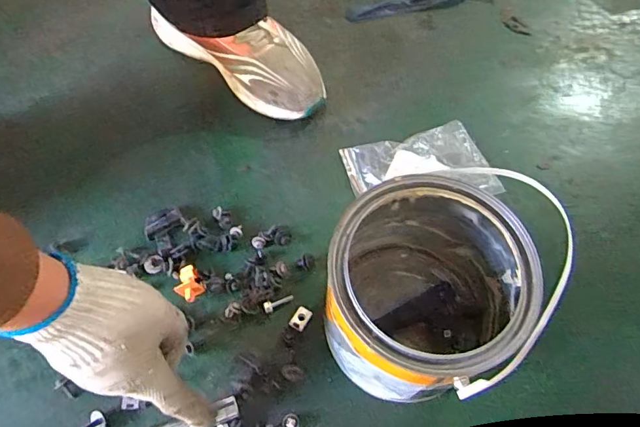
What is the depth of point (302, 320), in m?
0.483
